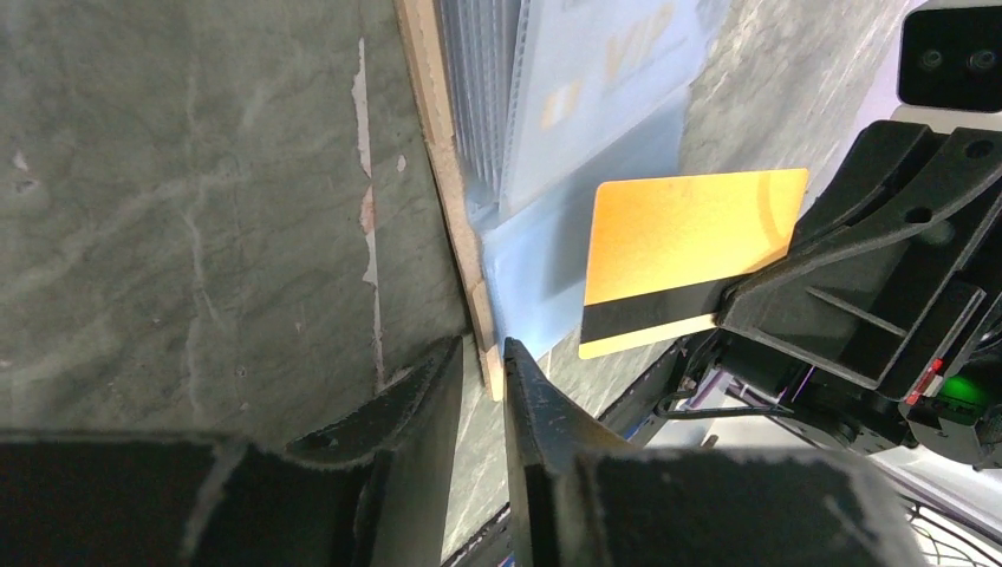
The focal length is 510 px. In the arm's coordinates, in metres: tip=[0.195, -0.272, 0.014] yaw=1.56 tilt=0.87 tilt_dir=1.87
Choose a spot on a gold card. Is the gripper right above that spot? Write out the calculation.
Gold card: pixel (691, 242)
Where the gripper would land: (478, 346)
Error right in the image ≈ 0.060 m
Error up in the image ≈ 0.022 m
Image right, in the arm's axes = (cos(yaw), sin(yaw)) = (cos(1.56), sin(1.56)) = (0.011, 1.000)
Image up, in the arm's axes = (-sin(yaw), cos(yaw)) = (-1.000, 0.011)
Move = error right · image right + error up · image up = 0.060 · (0.011, 1.000) + 0.022 · (-1.000, 0.011) = (-0.021, 0.060) m
New position = tip + move = (0.195, -0.272) + (-0.021, 0.060) = (0.174, -0.212) m
Length of the move = √((-0.021)² + 0.060²) = 0.064 m
Lined up (within 0.02 m)? 0.064 ≥ 0.02, so no
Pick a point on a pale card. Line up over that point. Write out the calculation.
Pale card: pixel (591, 71)
Where the gripper would land: (478, 346)
Error right in the image ≈ 0.016 m
Error up in the image ≈ 0.076 m
Image right, in the arm's axes = (cos(yaw), sin(yaw)) = (cos(1.56), sin(1.56)) = (0.011, 1.000)
Image up, in the arm's axes = (-sin(yaw), cos(yaw)) = (-1.000, 0.011)
Move = error right · image right + error up · image up = 0.016 · (0.011, 1.000) + 0.076 · (-1.000, 0.011) = (-0.076, 0.017) m
New position = tip + move = (0.195, -0.272) + (-0.076, 0.017) = (0.119, -0.255) m
Length of the move = √((-0.076)² + 0.017²) = 0.078 m
Lined up to begin with (within 0.02 m)? 0.078 ≥ 0.02, so no
